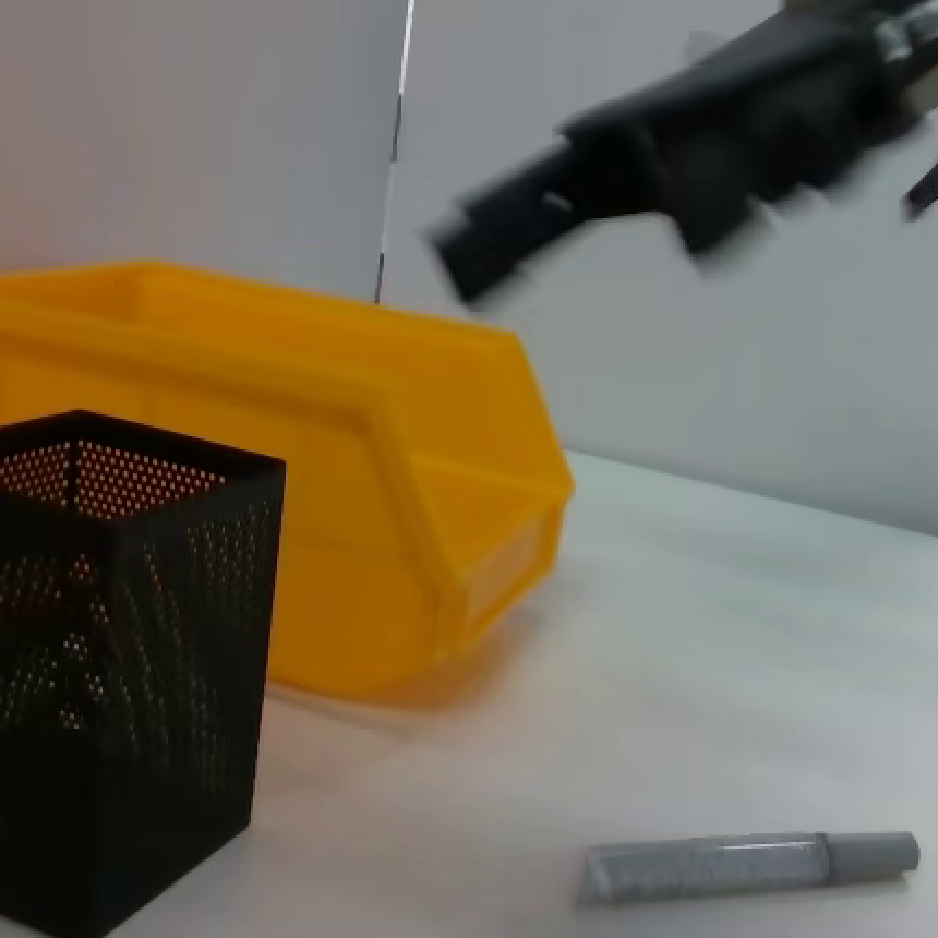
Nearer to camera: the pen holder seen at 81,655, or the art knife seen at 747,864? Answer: the pen holder
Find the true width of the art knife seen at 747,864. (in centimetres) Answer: 1.6 cm
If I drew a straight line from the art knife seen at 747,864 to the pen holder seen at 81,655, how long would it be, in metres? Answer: 0.198 m
